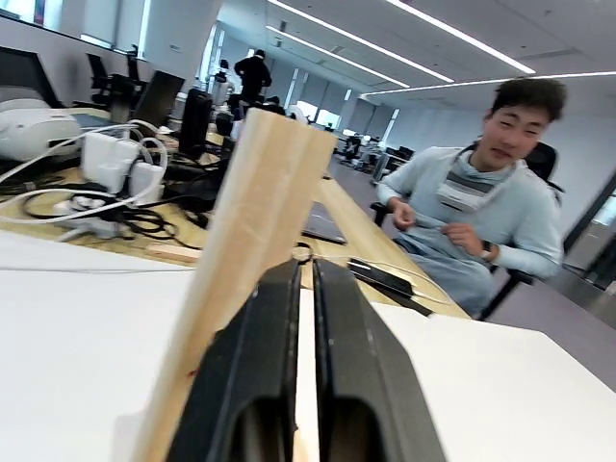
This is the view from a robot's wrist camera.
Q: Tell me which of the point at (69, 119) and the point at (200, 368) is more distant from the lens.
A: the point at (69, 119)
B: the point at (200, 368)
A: A
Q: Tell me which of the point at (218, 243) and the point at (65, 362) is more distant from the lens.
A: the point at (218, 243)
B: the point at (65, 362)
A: B
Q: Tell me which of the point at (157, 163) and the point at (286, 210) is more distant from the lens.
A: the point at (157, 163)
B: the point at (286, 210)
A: A
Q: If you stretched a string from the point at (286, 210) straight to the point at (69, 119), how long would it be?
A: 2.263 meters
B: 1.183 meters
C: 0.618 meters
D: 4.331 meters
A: C
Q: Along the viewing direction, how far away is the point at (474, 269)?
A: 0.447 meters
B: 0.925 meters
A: B
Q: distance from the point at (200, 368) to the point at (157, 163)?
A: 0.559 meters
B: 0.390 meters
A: A
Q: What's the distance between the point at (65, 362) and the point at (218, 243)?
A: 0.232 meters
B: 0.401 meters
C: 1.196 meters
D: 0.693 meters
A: A
